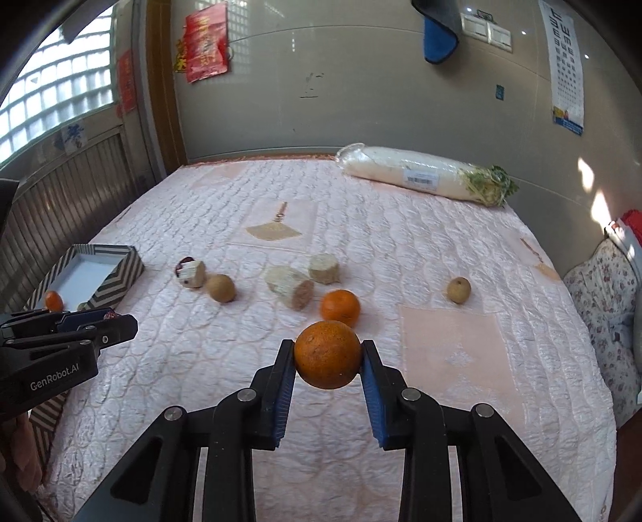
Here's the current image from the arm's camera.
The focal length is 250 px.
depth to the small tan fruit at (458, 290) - 20.4 centimetres.
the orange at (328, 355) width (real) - 3.0 centimetres.
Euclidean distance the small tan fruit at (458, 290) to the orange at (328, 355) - 16.2 centimetres.
